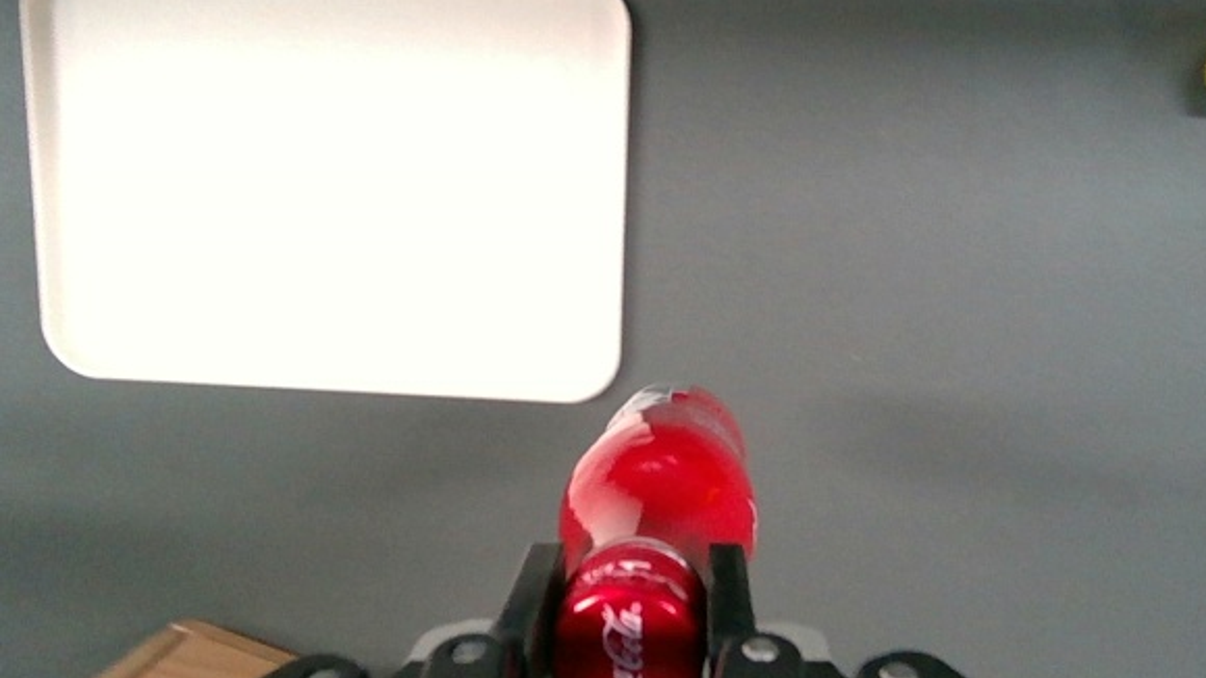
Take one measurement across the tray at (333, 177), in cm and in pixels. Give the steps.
Physical span ~ 38.4 cm
Edges: (32, 168), (625, 188)
Span in pixels = sqrt((625 - 32)**2 + (188 - 168)**2) = 593 px
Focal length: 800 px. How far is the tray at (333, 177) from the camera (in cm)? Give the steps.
Distance = focal length * physical span / span in pixels = 800 * 38.4 / 593 = 51.8 cm
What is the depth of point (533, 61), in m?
0.50
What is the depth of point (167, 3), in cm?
49.9
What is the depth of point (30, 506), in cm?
54.6
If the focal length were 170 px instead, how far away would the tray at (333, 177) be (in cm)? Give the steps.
Distance = focal length * physical span / span in pixels = 170 * 38.4 / 593 = 11.0 cm
